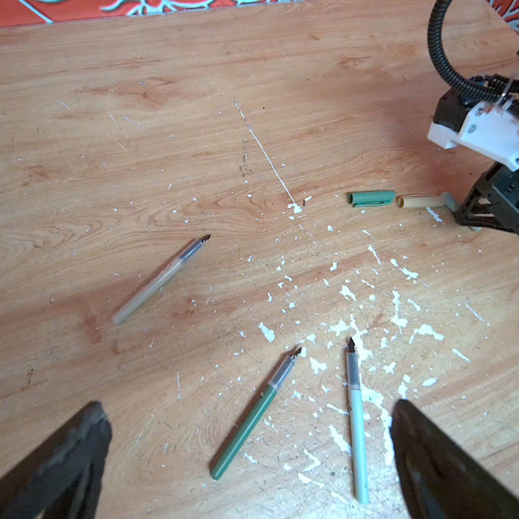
What lateral offset do the fingertips have to make up to be aligned with the pale mint pen at <355, 395>?
a) right by 10.1 cm
b) left by 10.1 cm
a) right by 10.1 cm
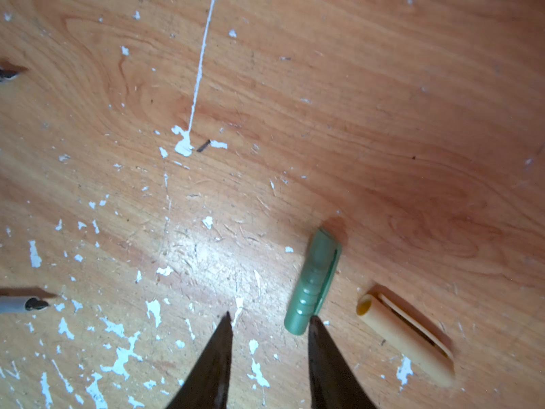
What lateral offset do the fingertips have to make up to be aligned with the mint green pen cap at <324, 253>?
a) right by 2.7 cm
b) left by 2.7 cm
a) right by 2.7 cm
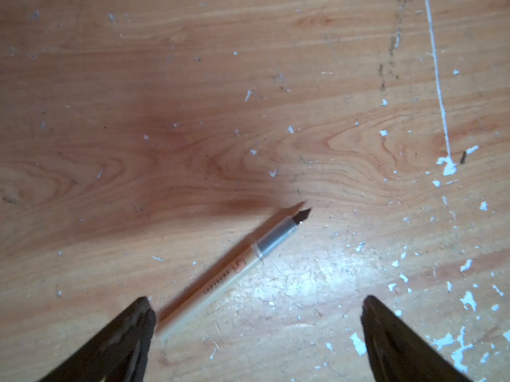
What lateral offset do the fingertips have to make up to be aligned with the tan pen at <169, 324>?
a) left by 5.4 cm
b) right by 5.4 cm
a) left by 5.4 cm
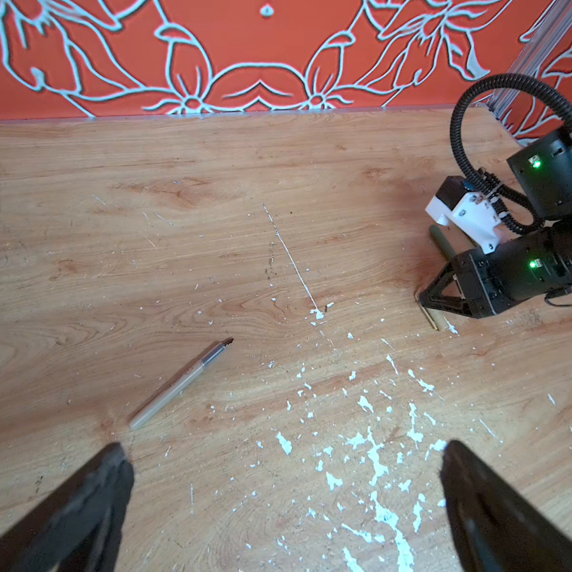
What lateral offset do the fingertips have to make up to be aligned with the tan pen at <202, 362>?
a) left by 7.9 cm
b) right by 7.9 cm
a) left by 7.9 cm
